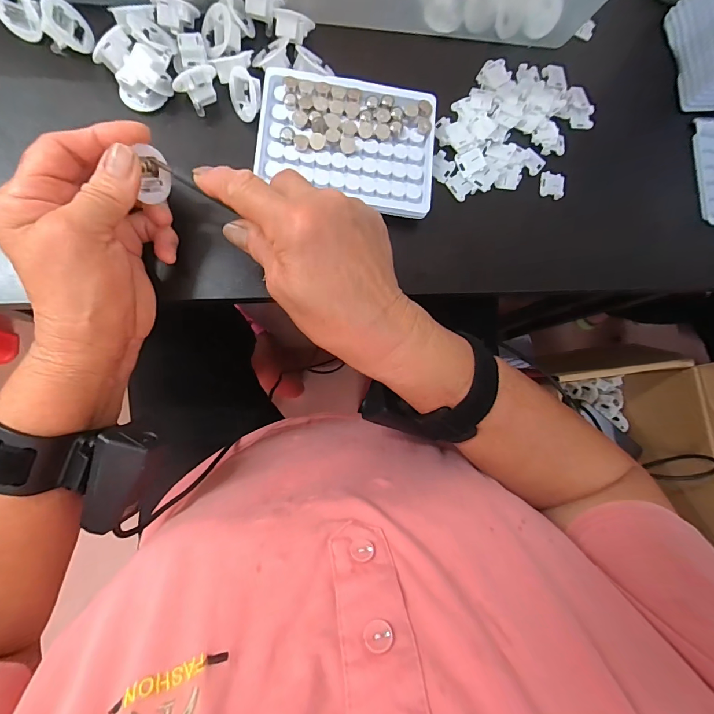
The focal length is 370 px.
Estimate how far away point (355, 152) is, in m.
0.274
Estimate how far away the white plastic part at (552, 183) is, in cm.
31.0
